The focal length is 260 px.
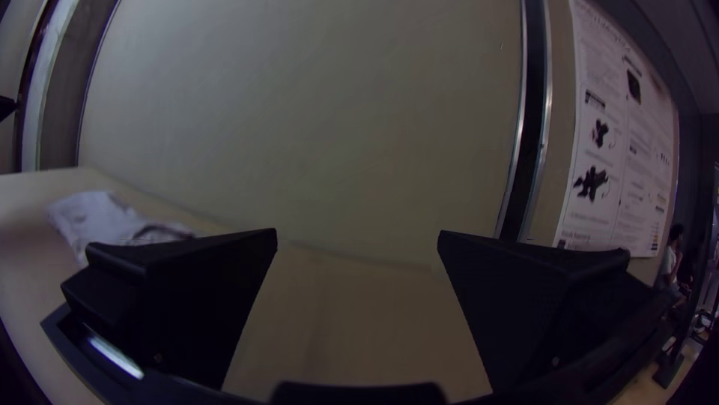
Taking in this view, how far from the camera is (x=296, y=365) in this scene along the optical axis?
0.690 ft

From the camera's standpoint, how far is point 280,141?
1.850 feet

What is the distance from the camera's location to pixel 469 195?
57.2cm

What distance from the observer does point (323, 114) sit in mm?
563

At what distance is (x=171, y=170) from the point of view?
563 millimetres

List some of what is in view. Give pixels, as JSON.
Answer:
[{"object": "t-shirt", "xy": [112, 218]}]

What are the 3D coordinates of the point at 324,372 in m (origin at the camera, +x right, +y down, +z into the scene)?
(-0.036, 0.213, 0.210)

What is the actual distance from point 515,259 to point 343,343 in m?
0.291

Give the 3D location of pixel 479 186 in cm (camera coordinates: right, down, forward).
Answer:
(29.2, 3.7, 57.2)

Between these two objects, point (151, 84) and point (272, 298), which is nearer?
point (272, 298)

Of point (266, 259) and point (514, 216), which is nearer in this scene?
point (266, 259)

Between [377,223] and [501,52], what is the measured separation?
55.3 centimetres

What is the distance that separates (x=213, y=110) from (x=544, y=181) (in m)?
0.872

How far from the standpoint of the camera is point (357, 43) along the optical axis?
1.828 feet

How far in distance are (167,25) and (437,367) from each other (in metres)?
1.036

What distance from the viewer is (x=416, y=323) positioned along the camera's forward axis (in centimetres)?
33.7

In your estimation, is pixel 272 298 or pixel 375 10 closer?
pixel 272 298

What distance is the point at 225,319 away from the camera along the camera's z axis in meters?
0.064
